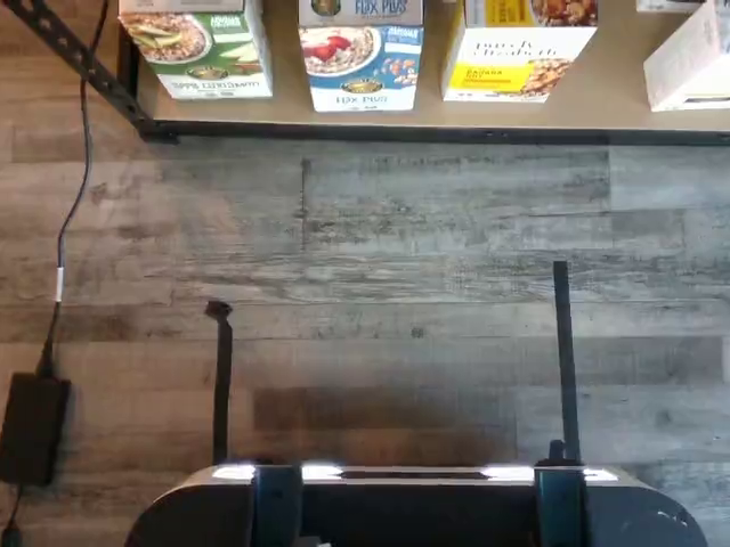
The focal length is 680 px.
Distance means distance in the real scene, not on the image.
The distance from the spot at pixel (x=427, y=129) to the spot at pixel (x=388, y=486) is 49.3cm.
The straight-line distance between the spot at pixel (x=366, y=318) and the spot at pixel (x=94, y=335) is 37.0cm.
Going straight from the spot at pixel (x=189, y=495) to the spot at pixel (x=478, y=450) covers 44.7cm.
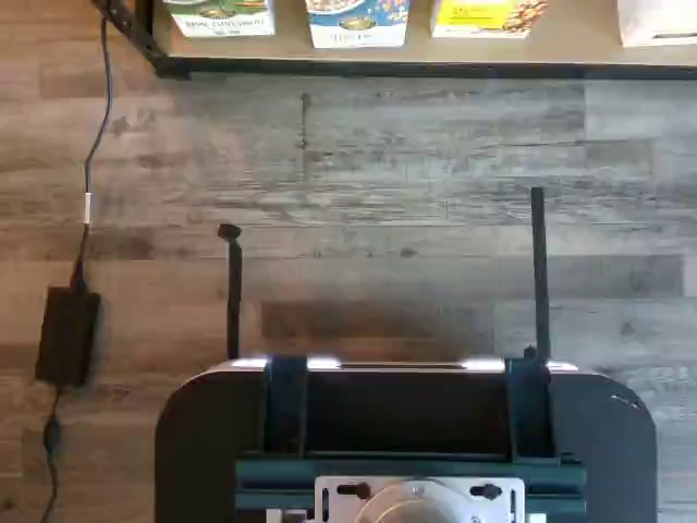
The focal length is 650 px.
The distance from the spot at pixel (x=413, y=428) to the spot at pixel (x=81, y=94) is 73.8cm.
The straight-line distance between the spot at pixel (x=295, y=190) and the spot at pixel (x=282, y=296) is 16.4cm.
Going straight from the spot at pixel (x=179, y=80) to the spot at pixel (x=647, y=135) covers 71.6cm.
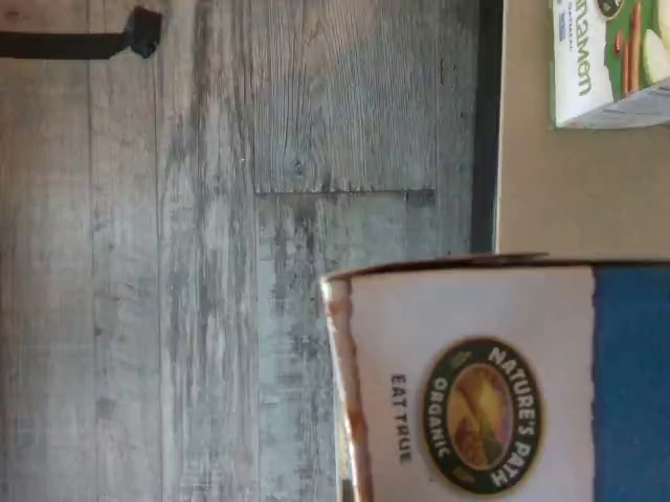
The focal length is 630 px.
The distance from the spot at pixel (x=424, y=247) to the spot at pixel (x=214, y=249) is 15.4cm.
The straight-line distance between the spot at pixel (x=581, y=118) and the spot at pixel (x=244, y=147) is 23.0cm.
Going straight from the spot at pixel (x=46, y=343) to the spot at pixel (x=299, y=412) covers 19.0cm.
